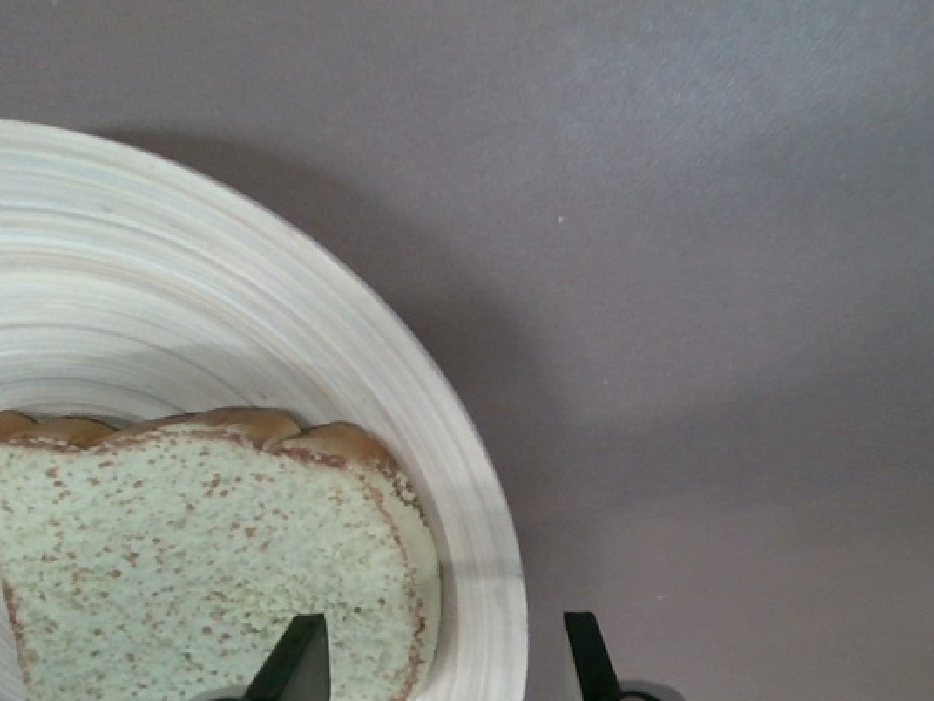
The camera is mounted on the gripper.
Give the vertical distance between the gripper's pointing direction and the bread at (161, 548) in the hand-mounted camera view.
Up by 0.3 inches
How far do the fingertips need to slide left or right to match up with the bread at (161, 548)?
Left by 3.6 inches
What's the lateral misalignment of the plate at (107, 283) relative to the jaws?
Left by 4.0 inches
Quick one: depth of the plate at (107, 283)?
7.7 inches
How far does the hand have to reach forward to get level with the bread at (161, 548)?
1.9 inches
vertical distance from gripper axis to the plate at (107, 283) (gripper frame)?
Up by 3.5 inches
